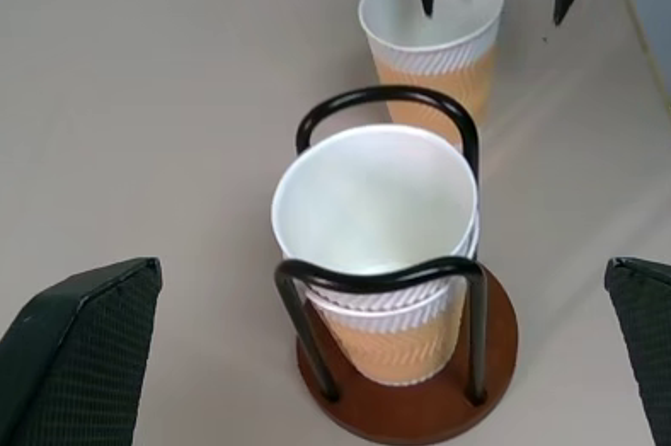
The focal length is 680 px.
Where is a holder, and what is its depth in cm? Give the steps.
Pixel: (433, 411)
Edge pixels: (299, 352), (515, 350)
Size in the image = sqrt((515 - 299)^2 + (352 - 350)^2) = 216 px
True size: about 10.1 cm
Distance from the camera = focal length * true size / size in the image = 680 * 10.1 / 216 = 31.8 cm
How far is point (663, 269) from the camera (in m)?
0.092
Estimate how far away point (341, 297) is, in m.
0.250
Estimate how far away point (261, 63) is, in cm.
46.3
